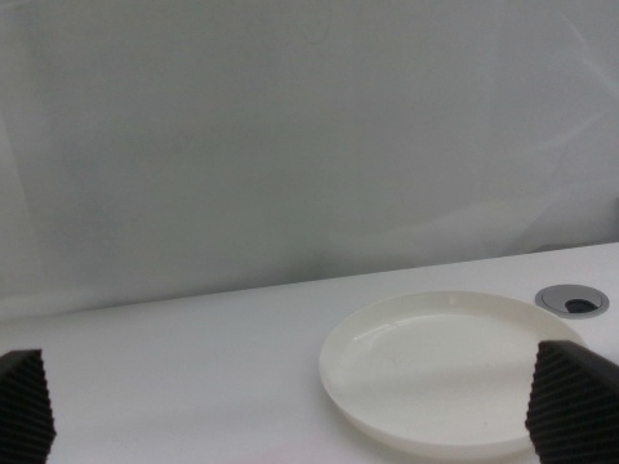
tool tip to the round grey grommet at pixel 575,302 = 450 millimeters
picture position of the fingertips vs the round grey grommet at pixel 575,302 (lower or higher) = lower
